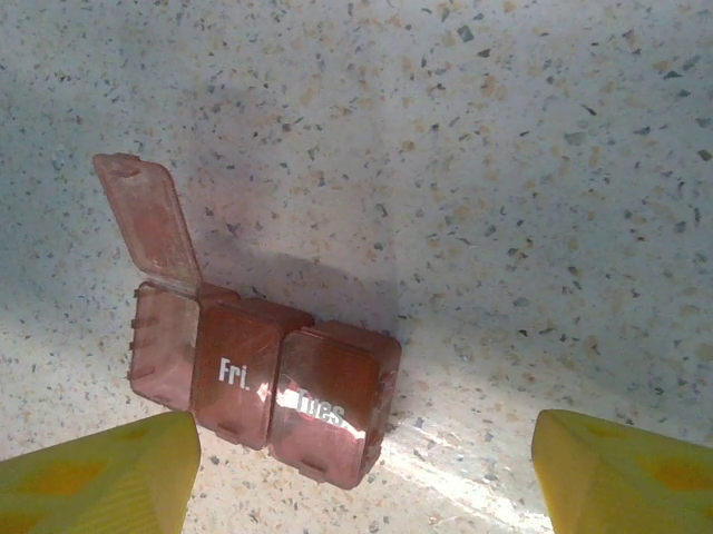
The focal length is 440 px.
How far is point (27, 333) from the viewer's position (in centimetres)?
19.6

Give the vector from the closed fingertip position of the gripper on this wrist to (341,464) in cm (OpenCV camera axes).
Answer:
(-0.6, 1.6, 2.1)

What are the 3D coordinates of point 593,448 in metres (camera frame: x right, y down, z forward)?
(0.039, 0.029, 0.071)

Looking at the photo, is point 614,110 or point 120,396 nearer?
point 614,110

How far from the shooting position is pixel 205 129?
5.91 inches

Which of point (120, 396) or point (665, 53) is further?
point (120, 396)

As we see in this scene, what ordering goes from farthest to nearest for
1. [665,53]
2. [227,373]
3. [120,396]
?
[120,396] → [227,373] → [665,53]

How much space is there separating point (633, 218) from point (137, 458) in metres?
0.116

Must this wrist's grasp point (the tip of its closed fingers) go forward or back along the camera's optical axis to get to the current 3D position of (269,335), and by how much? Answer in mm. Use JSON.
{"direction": "forward", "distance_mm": 26}

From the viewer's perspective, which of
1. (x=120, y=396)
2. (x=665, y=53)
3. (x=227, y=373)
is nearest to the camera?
(x=665, y=53)

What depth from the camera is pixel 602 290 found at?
107 mm

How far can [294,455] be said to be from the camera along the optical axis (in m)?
0.119

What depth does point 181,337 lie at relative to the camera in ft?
0.461

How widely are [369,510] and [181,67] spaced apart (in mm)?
162

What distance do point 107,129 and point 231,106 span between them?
0.194 feet

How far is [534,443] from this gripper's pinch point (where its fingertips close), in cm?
3.7

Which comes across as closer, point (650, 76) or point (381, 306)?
point (650, 76)

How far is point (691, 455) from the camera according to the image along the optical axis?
69 mm

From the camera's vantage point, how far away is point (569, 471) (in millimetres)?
79

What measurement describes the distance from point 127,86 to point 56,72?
0.135 ft

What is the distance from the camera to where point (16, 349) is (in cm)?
19.9

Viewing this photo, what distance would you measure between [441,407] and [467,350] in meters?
0.019

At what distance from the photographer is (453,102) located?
0.118m

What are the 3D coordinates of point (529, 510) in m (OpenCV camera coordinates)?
(0.047, 0.065, 0.118)

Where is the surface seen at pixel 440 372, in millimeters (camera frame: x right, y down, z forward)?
(24, 29, 125)

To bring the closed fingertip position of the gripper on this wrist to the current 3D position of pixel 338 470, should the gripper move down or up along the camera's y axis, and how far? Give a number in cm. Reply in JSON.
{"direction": "down", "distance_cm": 1.8}

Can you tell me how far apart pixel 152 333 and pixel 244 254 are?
3.9 centimetres
